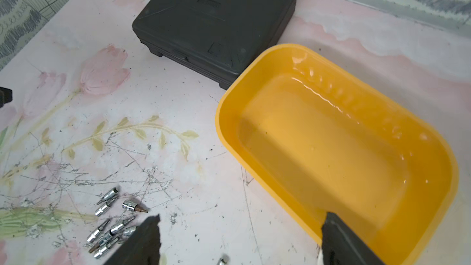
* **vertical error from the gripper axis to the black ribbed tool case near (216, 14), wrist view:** Up 5 centimetres.
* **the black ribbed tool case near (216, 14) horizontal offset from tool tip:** Left 4 centimetres.
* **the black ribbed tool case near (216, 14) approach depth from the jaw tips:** 30 centimetres.
